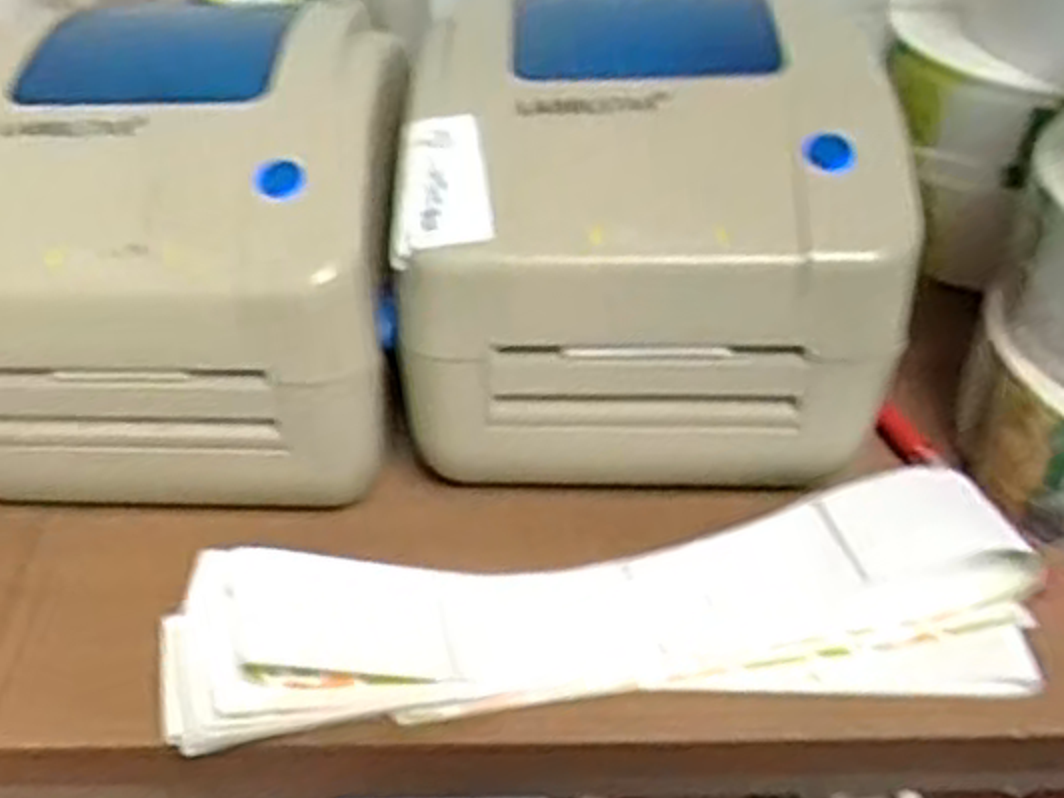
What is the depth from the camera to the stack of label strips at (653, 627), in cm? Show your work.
Opposite edges: (158, 639), (1042, 578)
Physical span across the view ≈ 34.4 cm
Span in pixels = √((1042 - 158)² + (639 - 578)²) = 886 px
Focal length ≈ 1180 px
Distance from the camera = focal length × physical span / span in pixels = 1180 × 34.4 / 886 = 45.8 cm
